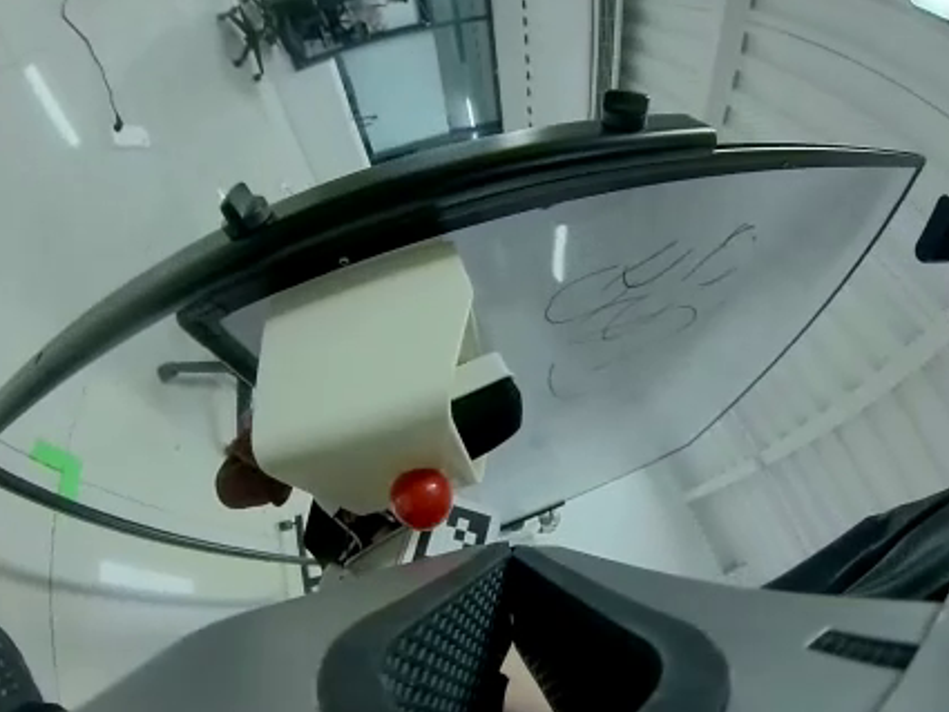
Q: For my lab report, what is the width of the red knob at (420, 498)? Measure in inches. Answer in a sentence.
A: To grasp the red knob at (420, 498), the gripper must open about 1.1 in.
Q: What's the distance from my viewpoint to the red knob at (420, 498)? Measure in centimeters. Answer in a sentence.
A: The red knob at (420, 498) appears at a camera distance of 14.9 cm.
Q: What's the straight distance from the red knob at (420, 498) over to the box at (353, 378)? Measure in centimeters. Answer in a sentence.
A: The red knob at (420, 498) and the box at (353, 378) are 6.4 cm apart.
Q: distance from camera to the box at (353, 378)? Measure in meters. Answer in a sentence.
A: The distance from the camera to the box at (353, 378) is 0.127 m.
